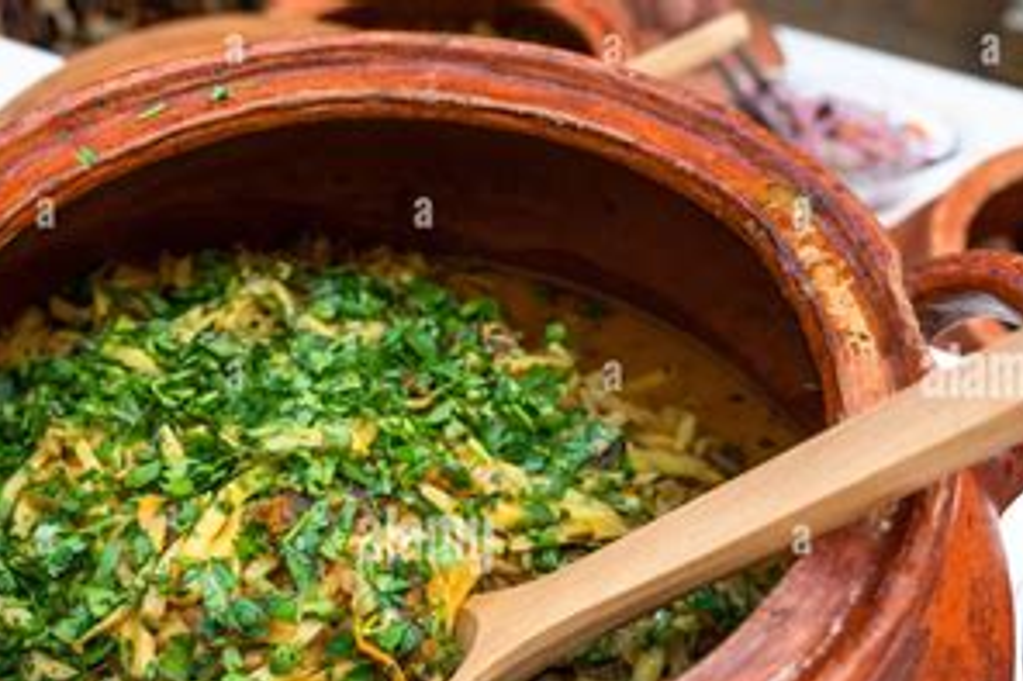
At what distance from the camera does the cooked food in pot at pixel <309, 499> appear? -> 24.9 inches
At what distance from the camera does the clay pot handle at pixel <1003, 305> appear? -> 25.7 inches
At what distance from the camera does the wooden spoon handle at pixel <696, 46> appear? -> 38.9 inches
At what distance from the camera does pixel <478, 679> appear? -> 23.2 inches
At what distance from the camera does pixel <388, 264> appear? -> 28.8 inches
